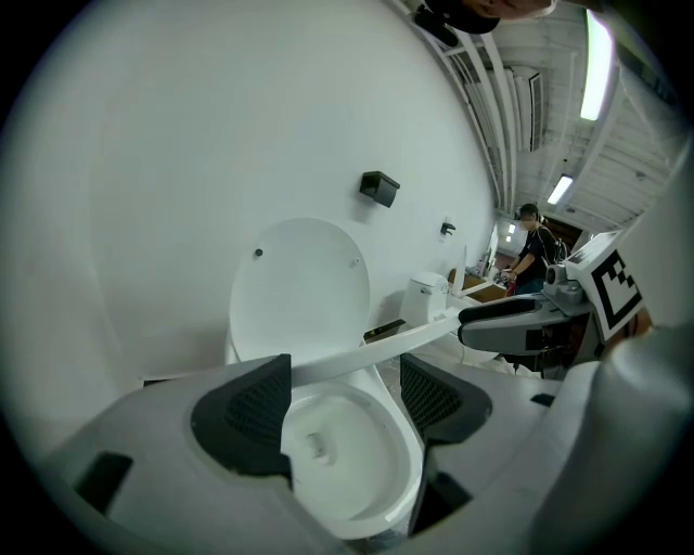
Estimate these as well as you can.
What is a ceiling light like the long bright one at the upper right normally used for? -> Lighting up a room
What's the distance to the spot at pixel (483,328) from the camera position? A rough figure will do. -> 12 cm
Give me the range from the camera to the seat at (359,353). A rough figure will do. -> 10 cm
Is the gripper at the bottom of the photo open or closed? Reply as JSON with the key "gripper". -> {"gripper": "open"}
In this picture, how far from the camera is the spot at pixel (216,190)? A rough figure will do. -> 40 cm
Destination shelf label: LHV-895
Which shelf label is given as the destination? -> LHV-895
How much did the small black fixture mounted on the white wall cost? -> The photo can't tell us what the fixture cost.
